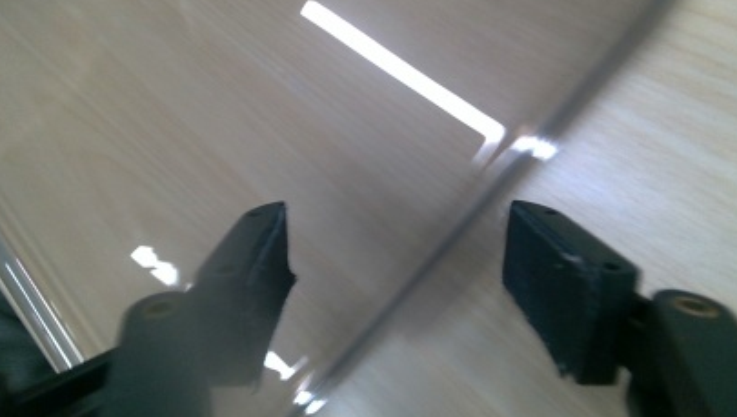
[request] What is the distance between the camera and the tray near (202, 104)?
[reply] about 14.3 cm
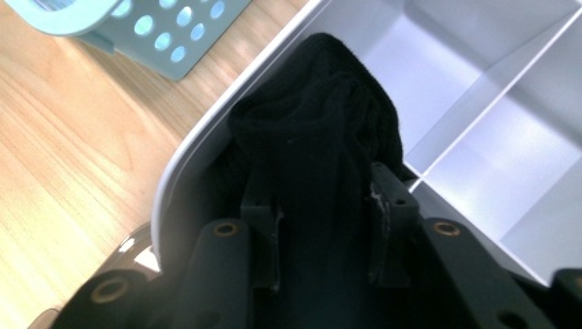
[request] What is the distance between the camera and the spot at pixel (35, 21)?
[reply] about 9.3 cm
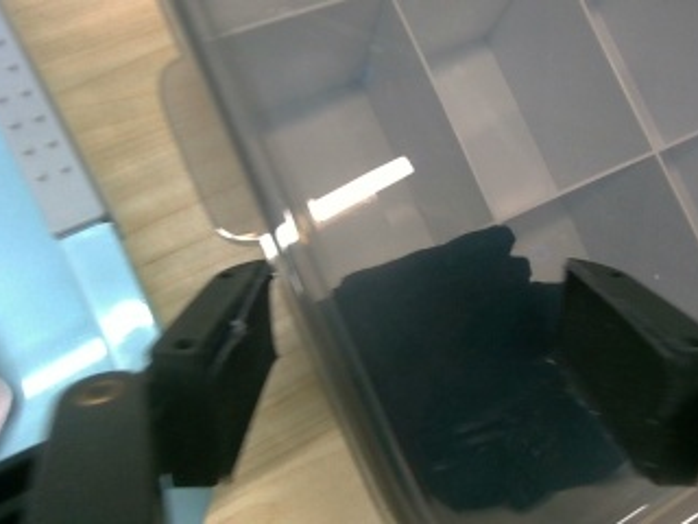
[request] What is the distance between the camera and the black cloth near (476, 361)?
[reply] about 12.6 cm
